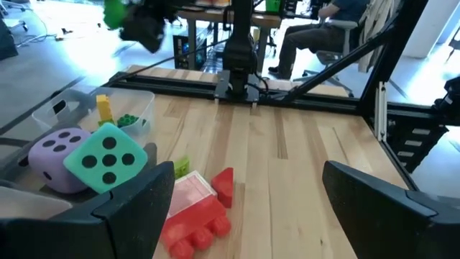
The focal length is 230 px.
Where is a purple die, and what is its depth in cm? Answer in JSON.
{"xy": [53, 147], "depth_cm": 35.2}
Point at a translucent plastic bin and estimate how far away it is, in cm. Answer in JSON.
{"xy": [70, 108], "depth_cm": 52.2}
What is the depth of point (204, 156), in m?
0.481
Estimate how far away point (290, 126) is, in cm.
58.9
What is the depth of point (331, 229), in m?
0.367
